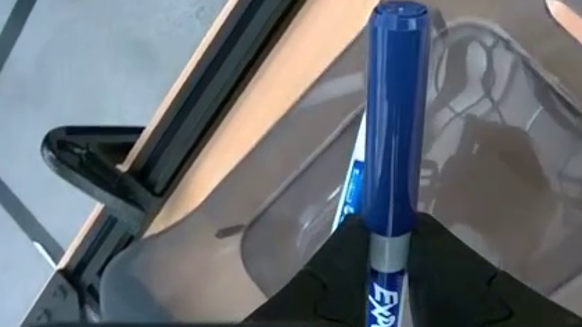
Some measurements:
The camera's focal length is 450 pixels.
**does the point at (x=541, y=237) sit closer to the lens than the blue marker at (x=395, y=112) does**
No

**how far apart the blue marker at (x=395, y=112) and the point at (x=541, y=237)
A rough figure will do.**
15 centimetres

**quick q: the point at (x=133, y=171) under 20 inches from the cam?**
Yes

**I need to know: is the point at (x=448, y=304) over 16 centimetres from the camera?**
No

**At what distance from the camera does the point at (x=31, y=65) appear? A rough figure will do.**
162 centimetres

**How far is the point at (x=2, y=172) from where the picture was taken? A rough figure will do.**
171 centimetres

